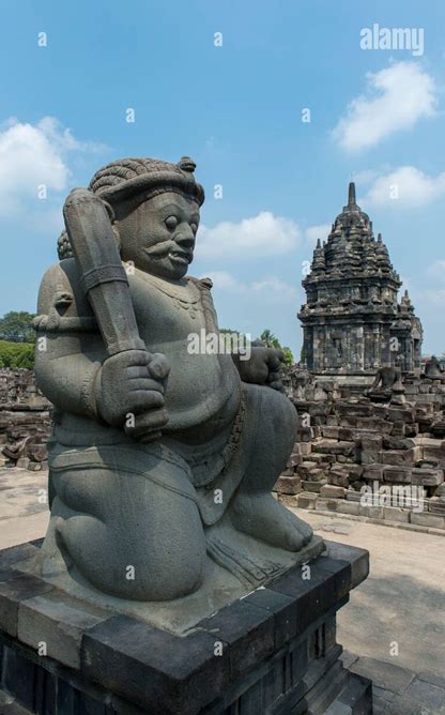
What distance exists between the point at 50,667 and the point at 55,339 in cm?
154

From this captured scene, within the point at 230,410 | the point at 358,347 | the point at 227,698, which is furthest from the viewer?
the point at 358,347

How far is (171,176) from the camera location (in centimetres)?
267

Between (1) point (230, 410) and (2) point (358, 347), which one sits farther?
(2) point (358, 347)

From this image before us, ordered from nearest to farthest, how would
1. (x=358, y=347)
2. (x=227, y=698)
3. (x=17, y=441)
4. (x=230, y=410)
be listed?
(x=227, y=698), (x=230, y=410), (x=17, y=441), (x=358, y=347)

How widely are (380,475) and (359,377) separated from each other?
30.6 metres

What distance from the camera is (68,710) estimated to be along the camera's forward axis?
7.63ft

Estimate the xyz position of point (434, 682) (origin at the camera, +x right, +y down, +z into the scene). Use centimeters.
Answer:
(145, 221, 342)

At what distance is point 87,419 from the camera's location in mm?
2574

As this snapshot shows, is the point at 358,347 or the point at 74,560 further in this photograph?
the point at 358,347

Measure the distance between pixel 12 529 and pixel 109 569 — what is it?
16.7 feet

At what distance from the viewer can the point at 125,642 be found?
2.04 m

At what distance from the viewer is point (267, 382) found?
3182mm

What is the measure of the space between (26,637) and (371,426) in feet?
40.1

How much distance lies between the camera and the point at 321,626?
292 centimetres

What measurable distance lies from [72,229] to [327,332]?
39.1m

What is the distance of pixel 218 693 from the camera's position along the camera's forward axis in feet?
6.57

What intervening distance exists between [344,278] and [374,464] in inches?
1366

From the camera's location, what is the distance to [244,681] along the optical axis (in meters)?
2.29

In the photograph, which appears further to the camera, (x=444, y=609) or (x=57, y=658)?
(x=444, y=609)

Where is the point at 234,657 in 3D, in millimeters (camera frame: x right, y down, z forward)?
(51, 1245, 2079)

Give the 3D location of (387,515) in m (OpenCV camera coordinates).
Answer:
(2.38, 2.28, 7.30)

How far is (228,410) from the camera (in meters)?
2.73
